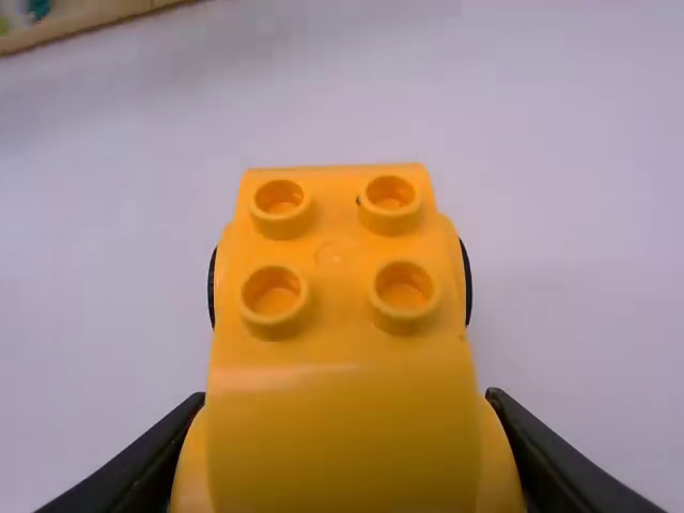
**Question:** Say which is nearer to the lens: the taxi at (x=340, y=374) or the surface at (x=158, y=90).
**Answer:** the taxi at (x=340, y=374)

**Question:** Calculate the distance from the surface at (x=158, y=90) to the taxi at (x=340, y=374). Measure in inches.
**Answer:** 11.2 inches

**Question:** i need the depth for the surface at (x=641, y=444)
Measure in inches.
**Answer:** 4.7 inches

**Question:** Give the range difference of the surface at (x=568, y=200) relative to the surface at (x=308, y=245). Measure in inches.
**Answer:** 4.5 inches

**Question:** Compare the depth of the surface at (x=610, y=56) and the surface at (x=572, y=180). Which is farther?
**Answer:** the surface at (x=610, y=56)

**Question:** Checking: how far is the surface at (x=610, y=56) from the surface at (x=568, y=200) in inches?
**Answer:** 4.6 inches

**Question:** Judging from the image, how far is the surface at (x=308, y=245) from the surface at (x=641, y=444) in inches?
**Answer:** 4.8 inches

